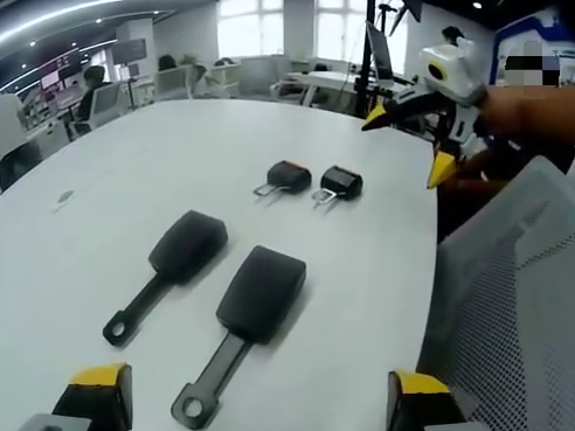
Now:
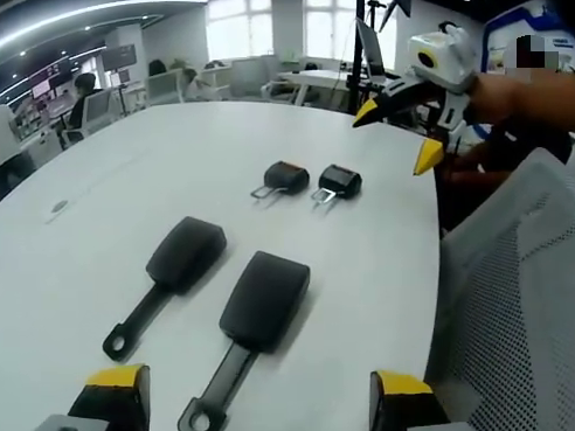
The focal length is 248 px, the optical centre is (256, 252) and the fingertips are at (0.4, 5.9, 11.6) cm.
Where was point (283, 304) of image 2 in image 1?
[278, 297]
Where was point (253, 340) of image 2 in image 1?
[248, 331]
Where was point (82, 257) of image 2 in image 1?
[86, 247]
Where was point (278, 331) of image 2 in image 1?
[273, 323]
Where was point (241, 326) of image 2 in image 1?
[237, 317]
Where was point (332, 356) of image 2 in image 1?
[327, 350]
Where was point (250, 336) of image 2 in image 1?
[245, 327]
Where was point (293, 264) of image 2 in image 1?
[291, 259]
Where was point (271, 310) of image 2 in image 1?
[267, 302]
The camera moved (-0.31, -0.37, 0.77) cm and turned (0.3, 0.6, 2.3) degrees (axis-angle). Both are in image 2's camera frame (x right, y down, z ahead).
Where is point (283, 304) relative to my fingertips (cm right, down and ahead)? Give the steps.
Match in image 1: (278, 297)
Lens distortion: small
Without the rotation = (278, 297) rotated by (-0.3, -0.6, -2.3) degrees = (277, 297)
Disparity in y = 297 - 304 = -7 px, too small to triangulate
Depth by eye ≈ 17.4 cm
Right of the camera = (x - centre x) × depth / focal length = (283 - 256) × 17.4 / 248 = 1.9 cm
Down from the camera = (y - centre y) × depth / focal length = (304 - 252) × 17.4 / 248 = 3.6 cm
Offset = (right, down, depth) - fingertips = (1.9, 3.6, 17.4) - (0.4, 5.9, 11.6) = (1.5, -2.3, 5.8) cm
Is that point where the fingertips would close? no
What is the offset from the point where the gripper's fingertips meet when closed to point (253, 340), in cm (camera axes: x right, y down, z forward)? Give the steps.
Match in image 1: (248, 331)
Lens distortion: small
Without the rotation = (248, 331) rotated by (-0.3, -0.6, -2.3) degrees = (249, 333)
Disparity in y = 333 - 340 = -7 px, too small to triangulate
Depth by eye ≈ 16.4 cm
Right of the camera ≈ -0.3 cm
Down from the camera ≈ 6.1 cm
Offset = (right, down, depth) - fingertips = (-0.3, 6.1, 16.4) - (0.4, 5.9, 11.6) = (-0.7, 0.2, 4.8) cm
Is that point where the fingertips would close? no
